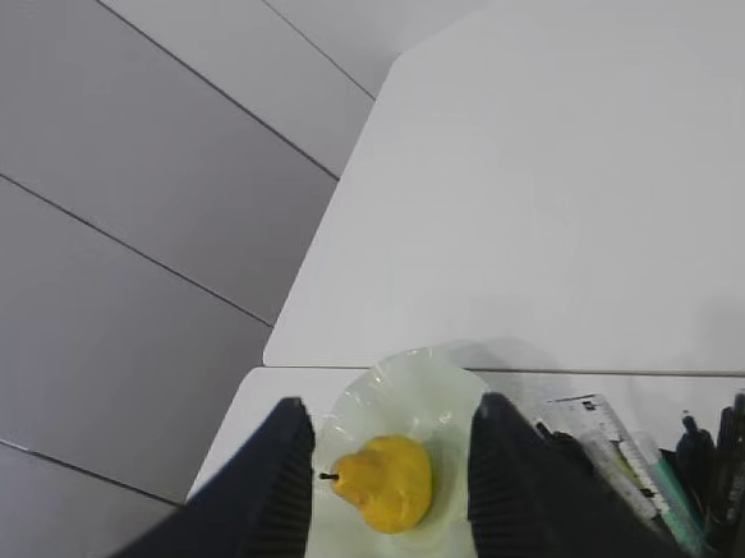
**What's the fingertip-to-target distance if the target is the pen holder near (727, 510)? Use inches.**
Close to 7.7 inches.

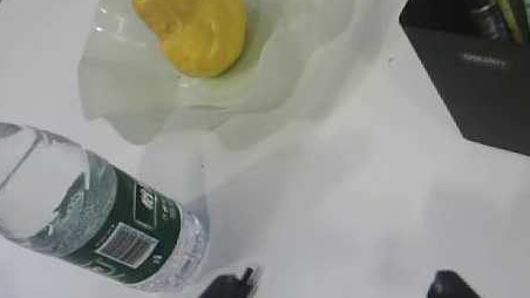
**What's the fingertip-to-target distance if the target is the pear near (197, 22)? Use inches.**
Close to 12.8 inches.

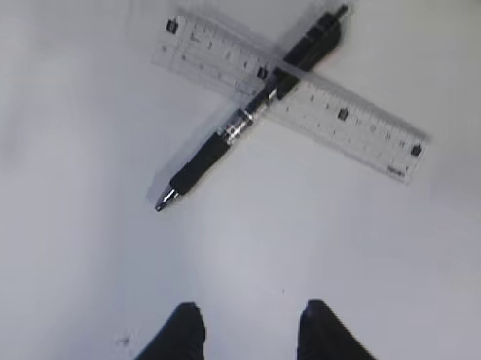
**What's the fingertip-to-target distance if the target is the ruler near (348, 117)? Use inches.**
Close to 6.9 inches.

